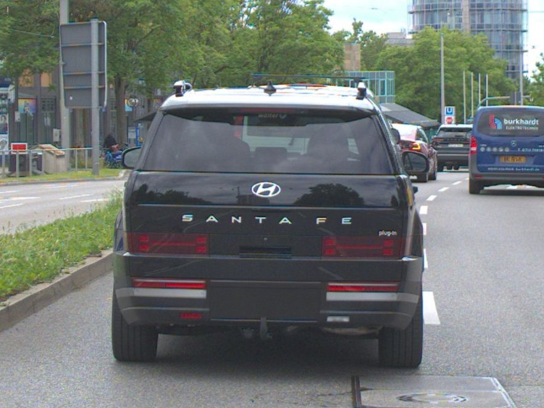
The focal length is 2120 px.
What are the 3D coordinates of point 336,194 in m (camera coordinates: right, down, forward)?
(0.36, -0.05, 11.57)

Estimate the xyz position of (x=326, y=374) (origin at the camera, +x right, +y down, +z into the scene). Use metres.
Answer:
(0.31, 0.97, 12.16)

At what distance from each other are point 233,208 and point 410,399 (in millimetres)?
1451

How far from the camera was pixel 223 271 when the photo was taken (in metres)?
11.7

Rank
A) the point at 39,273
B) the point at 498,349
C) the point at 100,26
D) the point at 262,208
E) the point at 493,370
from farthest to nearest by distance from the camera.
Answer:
1. the point at 100,26
2. the point at 39,273
3. the point at 498,349
4. the point at 493,370
5. the point at 262,208

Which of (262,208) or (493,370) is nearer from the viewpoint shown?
(262,208)

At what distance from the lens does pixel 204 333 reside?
11.7m

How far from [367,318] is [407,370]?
90 cm

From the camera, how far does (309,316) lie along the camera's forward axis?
11717 mm

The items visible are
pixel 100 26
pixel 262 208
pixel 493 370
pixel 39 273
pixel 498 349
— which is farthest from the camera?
pixel 100 26

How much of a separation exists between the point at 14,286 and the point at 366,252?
4481 millimetres

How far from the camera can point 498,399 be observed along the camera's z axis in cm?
1184

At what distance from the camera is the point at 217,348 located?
41.0ft

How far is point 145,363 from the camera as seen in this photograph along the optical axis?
12.1 meters

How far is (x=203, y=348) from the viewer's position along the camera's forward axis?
12530mm

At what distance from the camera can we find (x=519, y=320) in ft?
54.5

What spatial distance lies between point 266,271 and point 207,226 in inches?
17.4

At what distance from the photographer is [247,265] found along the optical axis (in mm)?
11631

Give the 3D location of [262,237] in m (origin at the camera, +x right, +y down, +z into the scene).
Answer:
(-0.05, 0.19, 11.65)

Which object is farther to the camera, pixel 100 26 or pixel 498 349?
pixel 100 26

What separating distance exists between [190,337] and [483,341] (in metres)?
3.76

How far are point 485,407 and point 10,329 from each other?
414cm

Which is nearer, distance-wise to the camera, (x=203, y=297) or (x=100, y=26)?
(x=203, y=297)
